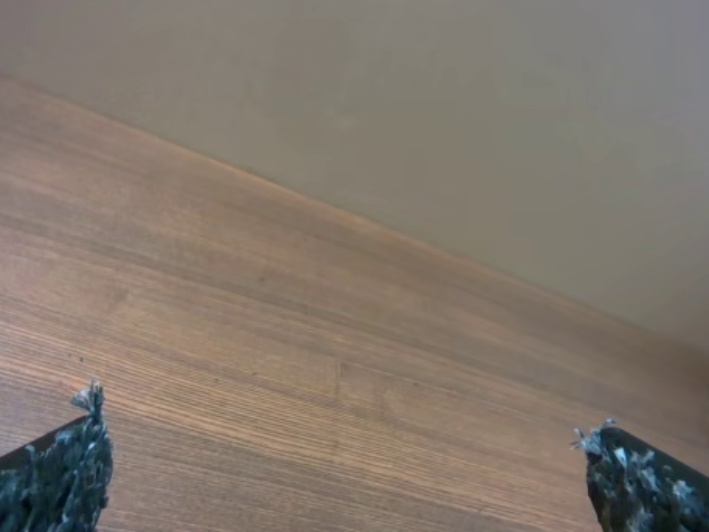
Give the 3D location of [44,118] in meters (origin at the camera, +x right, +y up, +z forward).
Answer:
(-0.312, 0.148, 0.505)

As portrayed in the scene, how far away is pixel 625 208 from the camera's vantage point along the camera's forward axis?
63.3 cm

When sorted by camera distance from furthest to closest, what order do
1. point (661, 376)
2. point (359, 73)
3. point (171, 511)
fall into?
point (661, 376) > point (359, 73) > point (171, 511)

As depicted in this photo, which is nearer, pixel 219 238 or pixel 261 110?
pixel 219 238

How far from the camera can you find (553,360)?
1.738 ft

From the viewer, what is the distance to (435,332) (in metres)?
0.479

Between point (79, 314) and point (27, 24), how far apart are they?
1.265ft

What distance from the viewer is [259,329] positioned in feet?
1.240

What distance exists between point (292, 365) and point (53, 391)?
149 mm

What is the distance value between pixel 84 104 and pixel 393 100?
347mm

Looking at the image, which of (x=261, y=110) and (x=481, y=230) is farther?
(x=481, y=230)

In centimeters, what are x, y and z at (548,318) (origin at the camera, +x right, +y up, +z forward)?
(23.7, -6.5, 61.2)

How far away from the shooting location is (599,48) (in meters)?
0.540

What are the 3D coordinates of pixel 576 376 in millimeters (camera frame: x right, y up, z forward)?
(233, -116, 524)

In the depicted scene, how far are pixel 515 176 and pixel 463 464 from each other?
0.380 m

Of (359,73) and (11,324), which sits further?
(359,73)

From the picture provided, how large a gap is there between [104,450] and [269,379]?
25.1 centimetres

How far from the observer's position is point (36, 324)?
299 millimetres

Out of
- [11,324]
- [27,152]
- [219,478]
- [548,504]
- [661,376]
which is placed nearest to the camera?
[219,478]

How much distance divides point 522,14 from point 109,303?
48.2 cm

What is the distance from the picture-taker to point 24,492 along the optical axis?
7.1 centimetres

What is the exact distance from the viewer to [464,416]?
39.4 cm

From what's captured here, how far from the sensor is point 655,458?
7.8 cm
